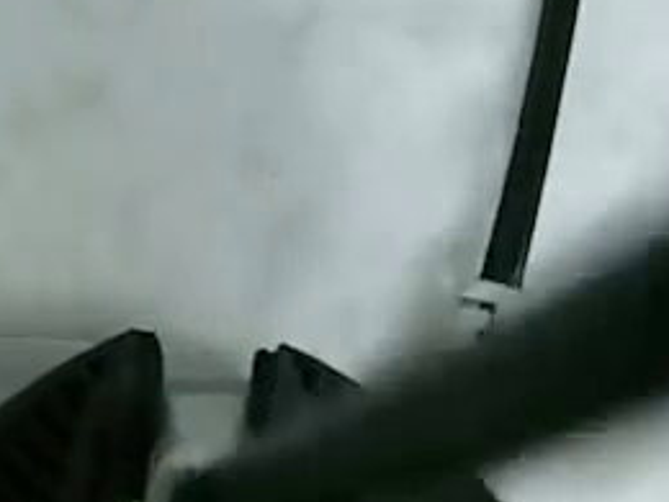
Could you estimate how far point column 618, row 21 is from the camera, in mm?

That's 142 mm.

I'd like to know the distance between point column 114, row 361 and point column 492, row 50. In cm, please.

About 5.8 cm, straight-line.

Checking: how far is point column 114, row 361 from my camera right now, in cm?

12.6 cm.

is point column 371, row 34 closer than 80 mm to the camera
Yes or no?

No

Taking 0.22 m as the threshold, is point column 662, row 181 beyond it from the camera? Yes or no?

No

